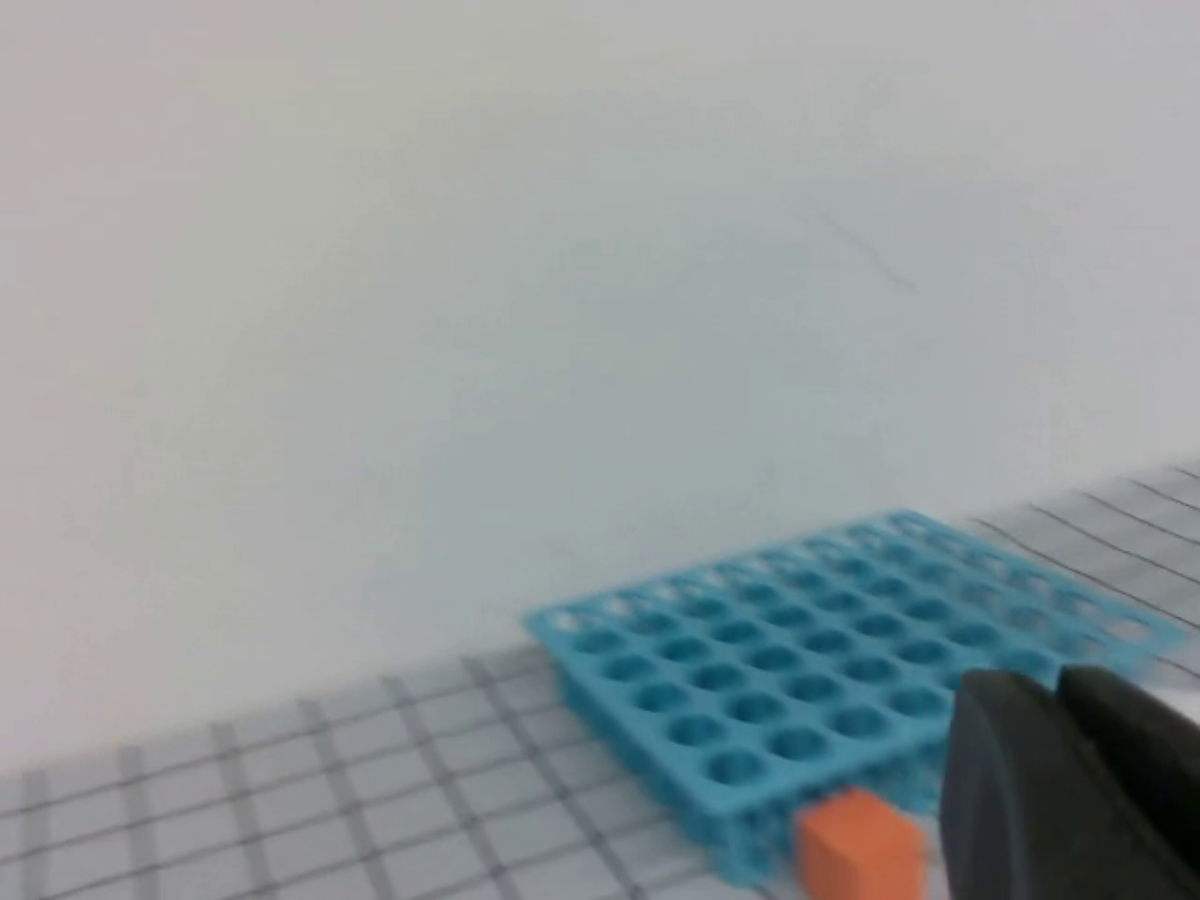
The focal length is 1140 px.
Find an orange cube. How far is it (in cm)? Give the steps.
Position in the image: (859, 848)
Edges: (799, 844), (923, 844)
Size in pixels = 923 - 799 = 124 px
Physical size ≈ 4.8 cm
Depth = focal length * physical size / size in pixels = 1140 * 4.8 / 124 = 44.1 cm
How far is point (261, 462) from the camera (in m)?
0.608
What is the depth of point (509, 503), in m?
0.676
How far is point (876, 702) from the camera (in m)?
0.523
